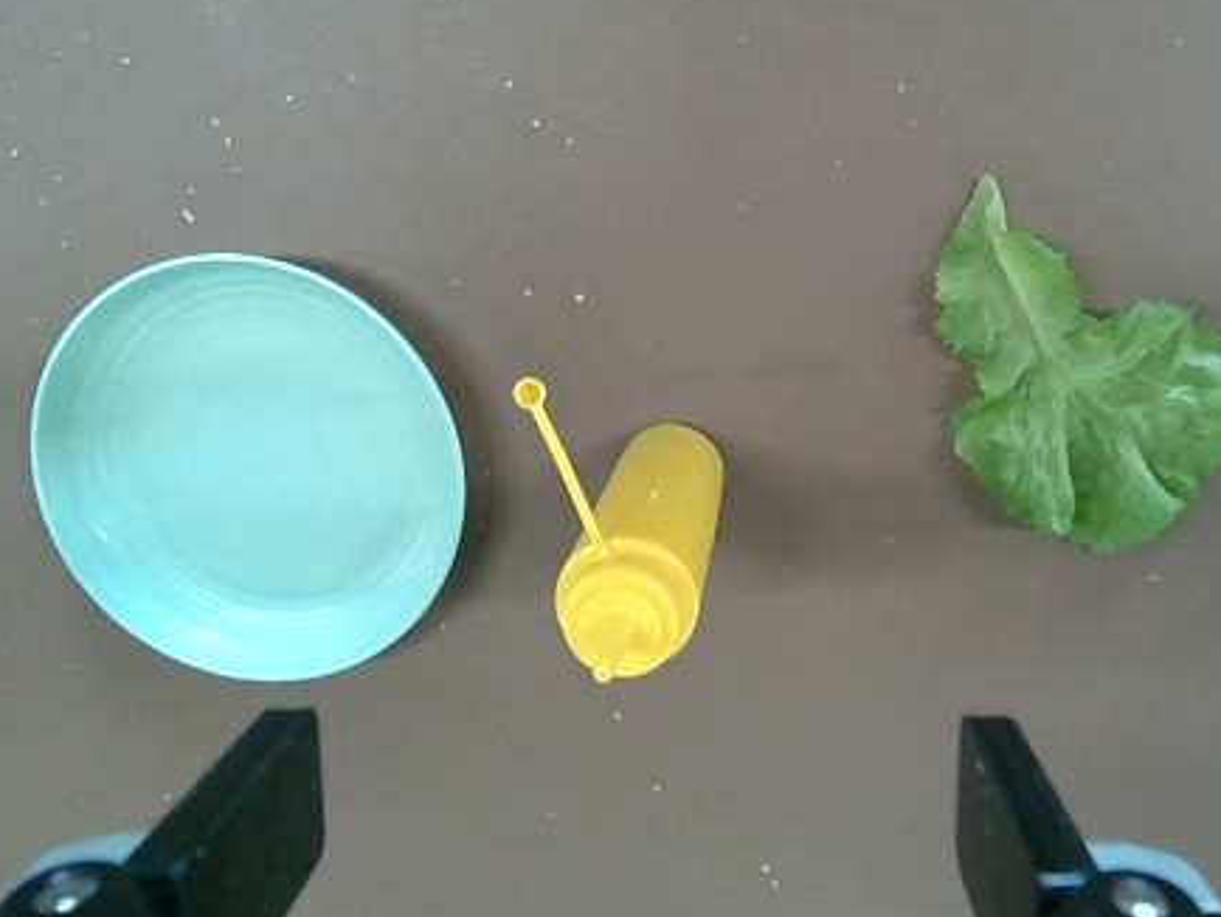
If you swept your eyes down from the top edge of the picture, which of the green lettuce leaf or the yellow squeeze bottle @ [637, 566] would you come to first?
the green lettuce leaf
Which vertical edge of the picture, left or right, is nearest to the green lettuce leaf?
right
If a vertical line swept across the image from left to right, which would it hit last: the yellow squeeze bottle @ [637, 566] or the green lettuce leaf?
the green lettuce leaf
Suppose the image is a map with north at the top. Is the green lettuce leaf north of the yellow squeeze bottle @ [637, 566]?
yes
